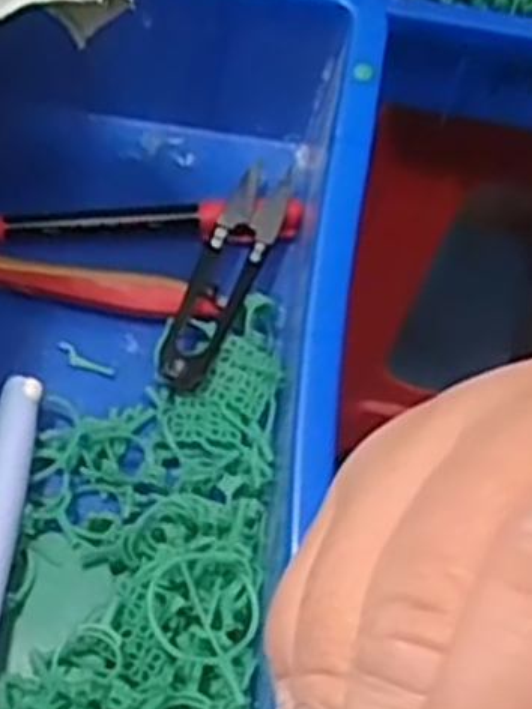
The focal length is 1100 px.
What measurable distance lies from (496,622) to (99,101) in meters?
0.385

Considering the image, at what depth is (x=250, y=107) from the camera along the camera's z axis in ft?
1.490

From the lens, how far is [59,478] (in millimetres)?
371

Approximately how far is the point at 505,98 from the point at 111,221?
310mm

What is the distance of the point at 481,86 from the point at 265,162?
23.1 cm

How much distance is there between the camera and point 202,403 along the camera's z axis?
0.395 m

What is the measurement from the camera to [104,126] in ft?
1.510

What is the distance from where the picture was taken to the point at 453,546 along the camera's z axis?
12.0 cm

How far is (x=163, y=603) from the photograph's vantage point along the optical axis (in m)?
0.355

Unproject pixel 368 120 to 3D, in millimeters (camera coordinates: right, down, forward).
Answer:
(32, -75, 381)

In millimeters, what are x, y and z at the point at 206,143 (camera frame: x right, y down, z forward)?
(-25, -84, 464)

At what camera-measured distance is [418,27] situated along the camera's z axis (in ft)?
2.007

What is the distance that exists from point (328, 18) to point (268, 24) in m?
0.022

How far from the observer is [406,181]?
0.777 m

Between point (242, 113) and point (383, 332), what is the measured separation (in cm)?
45.3

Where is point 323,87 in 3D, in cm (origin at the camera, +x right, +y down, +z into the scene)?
(2.0, -9.9, 43.9)

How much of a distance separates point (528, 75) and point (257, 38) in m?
0.256

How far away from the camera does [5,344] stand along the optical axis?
0.401m
